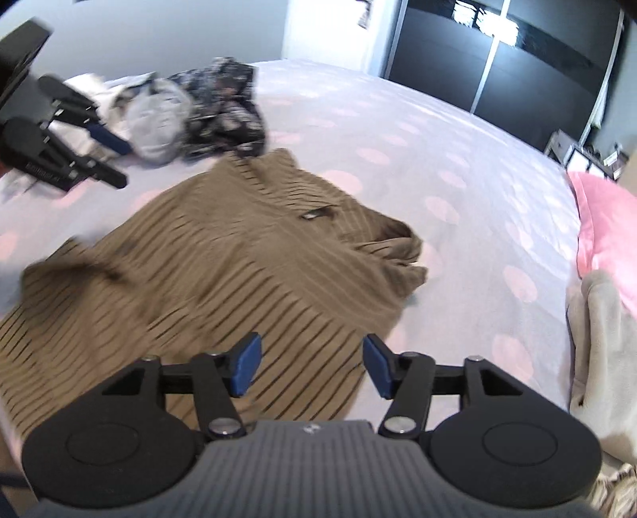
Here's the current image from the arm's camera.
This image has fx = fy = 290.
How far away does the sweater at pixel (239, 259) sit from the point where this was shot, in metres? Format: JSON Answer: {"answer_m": 0.254}
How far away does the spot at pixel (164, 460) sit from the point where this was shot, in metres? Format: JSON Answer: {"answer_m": 0.041}
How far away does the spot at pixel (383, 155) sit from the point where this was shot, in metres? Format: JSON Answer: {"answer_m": 0.548}
